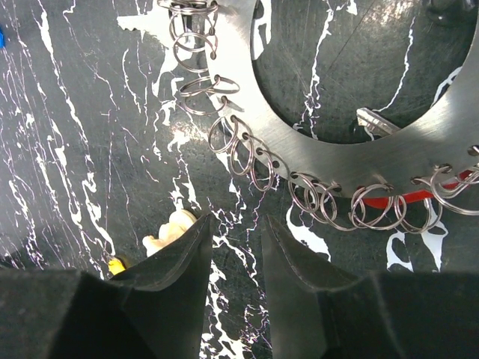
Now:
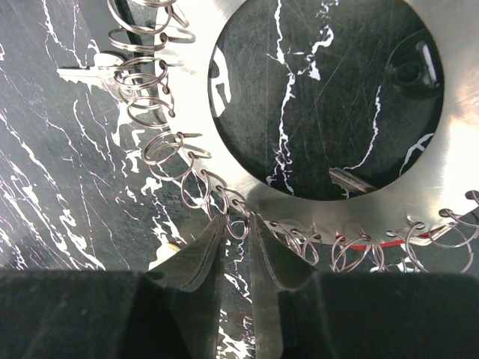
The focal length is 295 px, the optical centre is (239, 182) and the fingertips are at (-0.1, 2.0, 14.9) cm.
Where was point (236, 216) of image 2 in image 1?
[257, 173]
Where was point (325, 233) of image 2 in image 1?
[347, 184]
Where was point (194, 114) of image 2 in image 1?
[235, 57]
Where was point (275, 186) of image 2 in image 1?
[301, 132]
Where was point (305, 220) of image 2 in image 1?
[327, 169]
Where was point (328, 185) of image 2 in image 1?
[354, 128]
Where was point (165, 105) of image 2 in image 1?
[209, 44]
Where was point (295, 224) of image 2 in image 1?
[316, 175]
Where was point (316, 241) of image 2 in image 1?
[337, 194]
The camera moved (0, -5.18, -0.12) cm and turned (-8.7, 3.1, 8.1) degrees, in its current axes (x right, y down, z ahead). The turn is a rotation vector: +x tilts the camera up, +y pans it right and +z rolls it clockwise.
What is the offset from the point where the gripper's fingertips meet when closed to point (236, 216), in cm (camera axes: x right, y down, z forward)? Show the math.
In image 1: (257, 173)
Lens distortion: small
With the camera's turn undone = (257, 173) rotated by (8.7, -3.1, -8.1) degrees = (237, 126)
Shift in y = 126 − 216 = -90 px
Pixels from centre = 126 − 182 = -56 px
Depth = (focal length × move down − pixels from centre × move ahead) ÷ shift = (295 × (-5.18) − (-56) × (-0.12)) ÷ (-90) = (-1528.1 − 6.72) ÷ (-90) = -1534.82 ÷ (-90) = 17.1 cm
Right of the camera = (x − centre x) × depth ÷ focal length = (236 − 239) × 17.1 ÷ 295 = -0.2 cm
Down from the camera = (y − centre y) × depth ÷ focal length = (216 − 182) × 17.1 ÷ 295 = 2.0 cm
From the fingertips = (right, down, depth) − fingertips = (-0.2, 2.0, 17.1) − (-0.1, 2.0, 14.9) = (-0.1, 0.0, 2.2) cm
Would the fingertips close on that exact spot? maybe
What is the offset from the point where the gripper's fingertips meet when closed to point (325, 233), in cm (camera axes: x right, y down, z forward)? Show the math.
In image 1: (347, 184)
Lens distortion: small
With the camera's turn undone = (347, 184) rotated by (8.7, -3.1, -8.1) degrees = (327, 125)
Shift in y = 125 − 233 = -108 px
Pixels from centre = 125 − 182 = -57 px
Depth = (focal length × move down − pixels from centre × move ahead) ÷ shift = (295 × (-5.18) − (-57) × (-0.12)) ÷ (-108) = (-1528.1 − 6.84) ÷ (-108) = -1534.94 ÷ (-108) = 14.2 cm
Right of the camera = (x − centre x) × depth ÷ focal length = (325 − 239) × 14.2 ÷ 295 = 4.1 cm
Down from the camera = (y − centre y) × depth ÷ focal length = (233 − 182) × 14.2 ÷ 295 = 2.5 cm
From the fingertips = (right, down, depth) − fingertips = (4.1, 2.5, 14.2) − (-0.1, 2.0, 14.9) = (4.2, 0.5, -0.7) cm
Would the fingertips close on that exact spot? maybe
